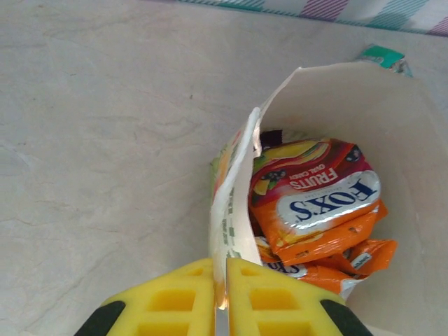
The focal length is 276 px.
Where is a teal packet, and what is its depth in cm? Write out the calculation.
Pixel: (383, 57)
Opposite edges: (362, 51), (408, 65)
Apparent span = sqrt((408 - 362)**2 + (65 - 51)**2) = 48 px
Real span ~ 9.1 cm
Distance from the camera = focal length * real span / apparent span = 276 * 9.1 / 48 = 52.3 cm
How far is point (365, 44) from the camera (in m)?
0.591
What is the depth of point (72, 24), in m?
0.439
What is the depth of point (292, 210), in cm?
21.0
